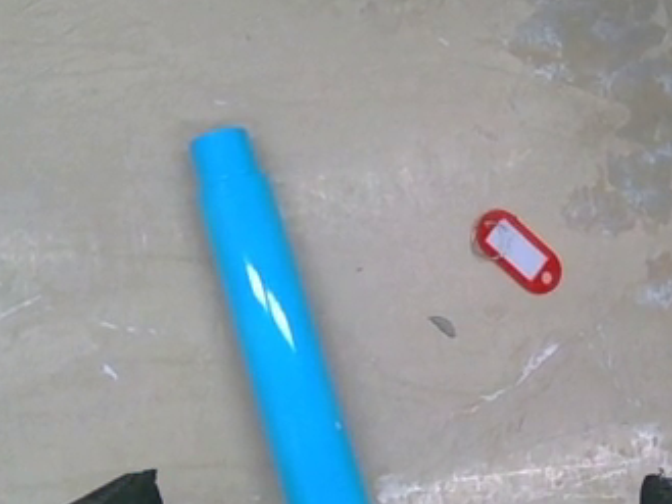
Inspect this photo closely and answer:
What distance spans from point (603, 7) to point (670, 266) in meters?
0.130

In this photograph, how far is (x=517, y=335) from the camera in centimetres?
41.0

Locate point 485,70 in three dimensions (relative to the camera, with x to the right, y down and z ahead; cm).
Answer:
(7.1, -8.4, 41.4)

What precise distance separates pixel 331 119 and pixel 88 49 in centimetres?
10.4

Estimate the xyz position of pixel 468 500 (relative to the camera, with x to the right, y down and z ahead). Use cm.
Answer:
(6.3, 11.8, 40.3)

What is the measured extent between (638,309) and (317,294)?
0.520ft

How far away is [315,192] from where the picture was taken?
0.400 meters

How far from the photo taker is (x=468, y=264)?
40.8 centimetres

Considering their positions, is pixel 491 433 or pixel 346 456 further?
pixel 491 433

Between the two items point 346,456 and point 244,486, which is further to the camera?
point 244,486

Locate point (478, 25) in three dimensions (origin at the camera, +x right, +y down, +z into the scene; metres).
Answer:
(0.068, -0.104, 0.414)

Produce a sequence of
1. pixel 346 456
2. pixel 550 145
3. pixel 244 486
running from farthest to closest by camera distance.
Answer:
pixel 550 145 → pixel 244 486 → pixel 346 456

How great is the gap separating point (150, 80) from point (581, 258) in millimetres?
211

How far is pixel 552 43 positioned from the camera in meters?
0.419

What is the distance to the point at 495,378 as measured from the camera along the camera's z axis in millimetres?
408

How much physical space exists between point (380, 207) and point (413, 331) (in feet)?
0.192

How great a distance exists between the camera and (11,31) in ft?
1.268

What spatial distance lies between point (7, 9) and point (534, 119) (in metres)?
0.230

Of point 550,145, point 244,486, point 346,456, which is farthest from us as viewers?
point 550,145

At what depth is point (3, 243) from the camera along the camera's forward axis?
0.382 meters

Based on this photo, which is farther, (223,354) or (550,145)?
(550,145)

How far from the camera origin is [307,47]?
0.402 meters

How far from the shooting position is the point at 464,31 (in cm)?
41.3
